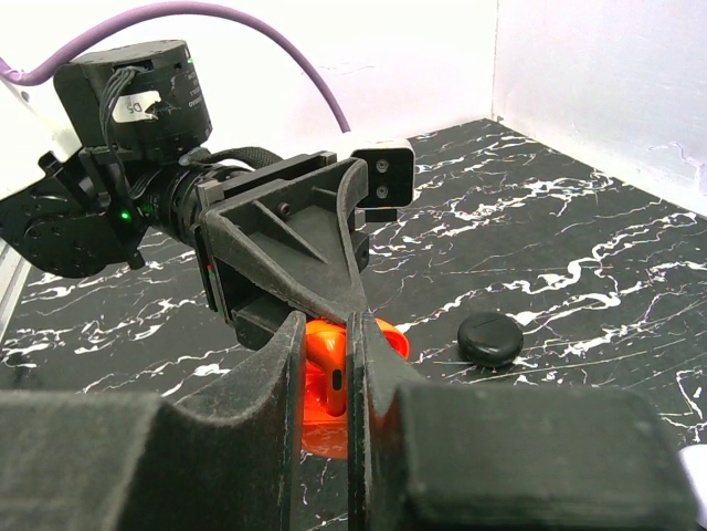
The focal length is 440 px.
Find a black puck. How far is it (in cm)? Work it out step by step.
Pixel: (489, 336)
Endpoints: (457, 339), (523, 339)
Apparent size = 523 - 457 = 66 px
Physical size ~ 4.8 cm
Distance from the camera = focal length * physical size / apparent size = 440 * 4.8 / 66 = 32.0 cm
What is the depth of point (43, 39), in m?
0.507
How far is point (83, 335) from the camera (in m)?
0.415
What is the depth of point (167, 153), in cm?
24.3
